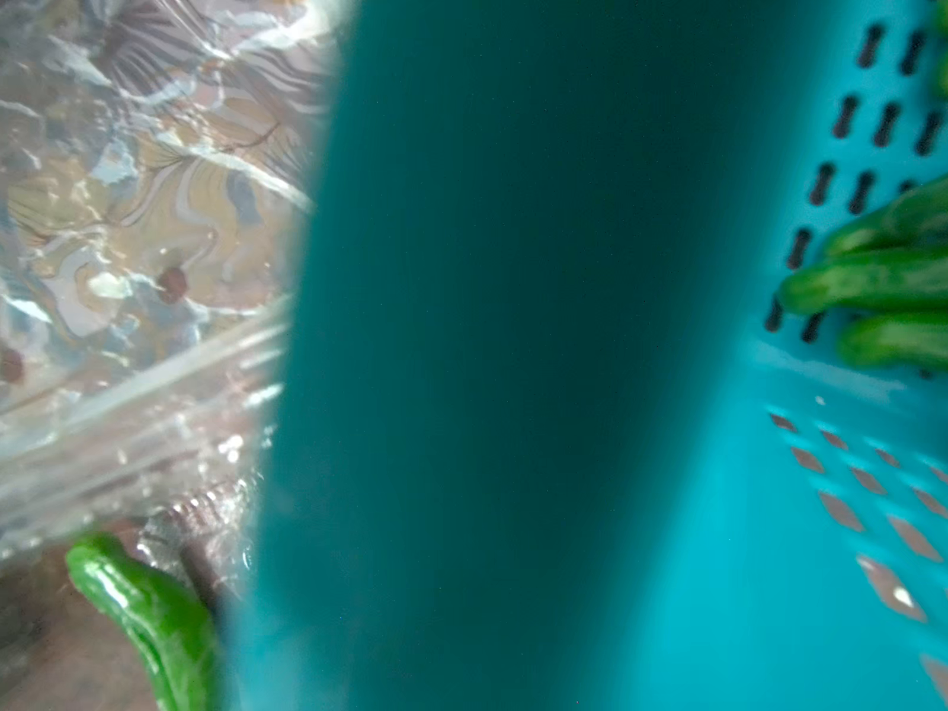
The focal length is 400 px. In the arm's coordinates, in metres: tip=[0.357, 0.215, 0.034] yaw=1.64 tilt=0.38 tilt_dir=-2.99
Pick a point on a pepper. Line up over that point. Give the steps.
Pepper: pixel (157, 611)
Spot straight below the gripper: (533, 527)
Offset right in the image ≈ -0.105 m
Offset up in the image ≈ -0.019 m
Image right, in the arm's axes = (cos(yaw), sin(yaw)) = (cos(1.64), sin(1.64)) = (-0.069, 0.998)
Image up, in the arm's axes = (-sin(yaw), cos(yaw)) = (-0.998, -0.069)
Move = offset right · image right + offset up · image up = -0.105 · (-0.069, 0.998) + (-0.019) · (-0.998, -0.069) = (0.026, -0.103) m
New position = tip + move = (0.357, 0.215) + (0.026, -0.103) = (0.383, 0.112) m
Length of the move = √(0.026² + (-0.103)²) = 0.106 m
Lined up to begin with (within 0.02 m)? 0.106 ≥ 0.02, so no
